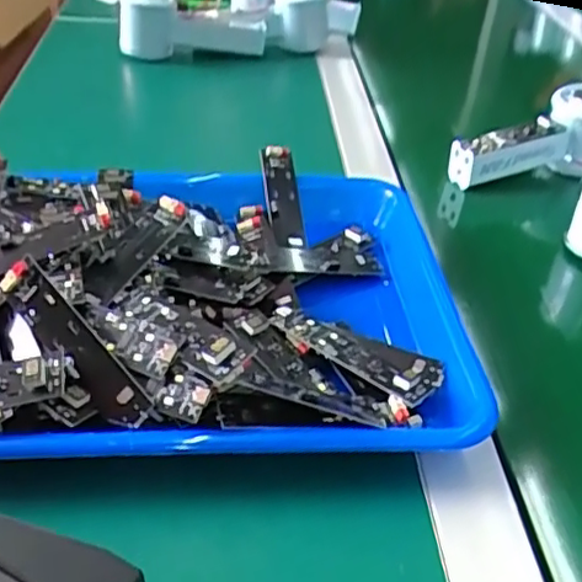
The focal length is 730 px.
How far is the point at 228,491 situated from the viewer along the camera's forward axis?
0.315 meters

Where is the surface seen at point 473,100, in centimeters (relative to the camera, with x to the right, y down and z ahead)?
(34.0, -35.6, 139.3)

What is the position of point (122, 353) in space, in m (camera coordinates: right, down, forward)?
(-0.076, 0.028, 0.325)

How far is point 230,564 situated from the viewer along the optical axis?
0.290m

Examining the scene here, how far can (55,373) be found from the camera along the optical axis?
31.0 centimetres

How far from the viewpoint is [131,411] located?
316 millimetres

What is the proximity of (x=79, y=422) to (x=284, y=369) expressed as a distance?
0.348 feet

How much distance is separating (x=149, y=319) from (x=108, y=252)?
0.054 m

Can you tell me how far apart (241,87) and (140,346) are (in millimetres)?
545

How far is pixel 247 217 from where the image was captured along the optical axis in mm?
484

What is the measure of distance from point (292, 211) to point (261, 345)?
0.142 metres

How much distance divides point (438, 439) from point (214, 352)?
10.7 cm

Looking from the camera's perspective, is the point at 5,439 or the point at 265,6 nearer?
the point at 5,439

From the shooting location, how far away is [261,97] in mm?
835

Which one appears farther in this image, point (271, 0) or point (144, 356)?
point (271, 0)

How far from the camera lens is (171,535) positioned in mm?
292

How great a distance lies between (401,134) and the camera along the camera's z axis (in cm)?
177.4

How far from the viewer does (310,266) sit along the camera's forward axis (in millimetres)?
457

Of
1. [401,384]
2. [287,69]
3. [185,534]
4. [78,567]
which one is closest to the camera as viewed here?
[78,567]

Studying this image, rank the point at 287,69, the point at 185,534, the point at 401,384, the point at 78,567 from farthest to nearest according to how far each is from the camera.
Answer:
the point at 287,69 → the point at 401,384 → the point at 185,534 → the point at 78,567

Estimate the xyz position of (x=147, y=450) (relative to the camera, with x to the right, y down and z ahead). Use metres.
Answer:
(-0.062, 0.069, 0.309)

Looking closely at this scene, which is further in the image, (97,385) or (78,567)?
(97,385)

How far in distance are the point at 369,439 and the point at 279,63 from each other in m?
0.559
